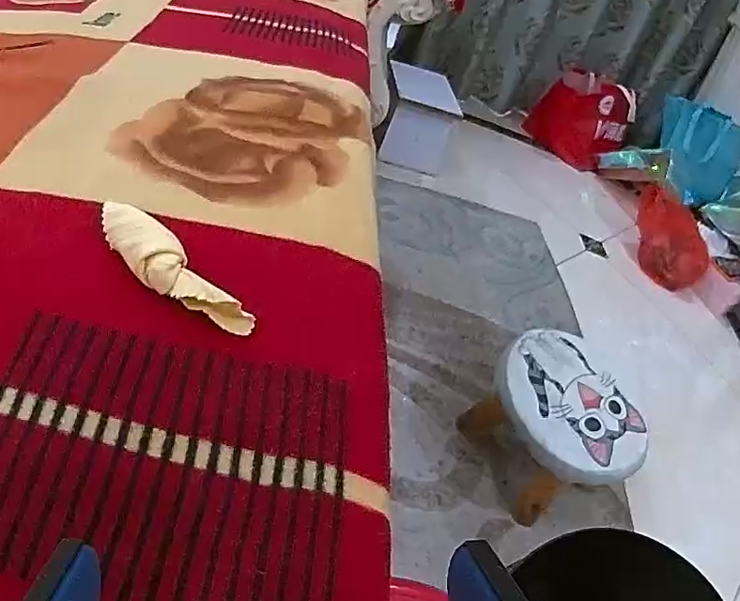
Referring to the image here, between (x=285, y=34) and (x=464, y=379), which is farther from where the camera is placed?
(x=464, y=379)

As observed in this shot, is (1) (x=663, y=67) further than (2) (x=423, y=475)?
Yes

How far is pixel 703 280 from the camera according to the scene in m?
1.595

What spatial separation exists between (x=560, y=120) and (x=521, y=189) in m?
0.488

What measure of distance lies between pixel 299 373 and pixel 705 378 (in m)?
1.431

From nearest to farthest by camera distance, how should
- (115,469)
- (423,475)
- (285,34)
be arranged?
1. (115,469)
2. (285,34)
3. (423,475)

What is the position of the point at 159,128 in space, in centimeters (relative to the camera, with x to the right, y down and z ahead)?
(-13.3, -11.8, 35.5)

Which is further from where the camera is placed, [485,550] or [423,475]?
[423,475]

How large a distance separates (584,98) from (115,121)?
1.866 meters

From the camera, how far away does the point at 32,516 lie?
157mm

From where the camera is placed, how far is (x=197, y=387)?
0.717 ft

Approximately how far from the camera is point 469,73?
2.040 m

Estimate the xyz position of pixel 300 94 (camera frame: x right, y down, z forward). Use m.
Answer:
(-0.050, -0.167, 0.445)

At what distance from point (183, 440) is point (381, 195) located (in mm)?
1186

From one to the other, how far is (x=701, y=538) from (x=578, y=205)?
1.093m

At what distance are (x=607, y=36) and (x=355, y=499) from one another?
226.0 cm

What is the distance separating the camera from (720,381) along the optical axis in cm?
135.6

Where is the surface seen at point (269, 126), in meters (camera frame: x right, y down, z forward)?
(-0.067, -0.125, 0.394)

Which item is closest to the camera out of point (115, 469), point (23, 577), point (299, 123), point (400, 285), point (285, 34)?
point (23, 577)

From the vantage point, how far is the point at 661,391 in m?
1.209

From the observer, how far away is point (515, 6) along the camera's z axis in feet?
6.097

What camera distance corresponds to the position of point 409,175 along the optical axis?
4.829 feet

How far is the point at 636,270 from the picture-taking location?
1.578 metres
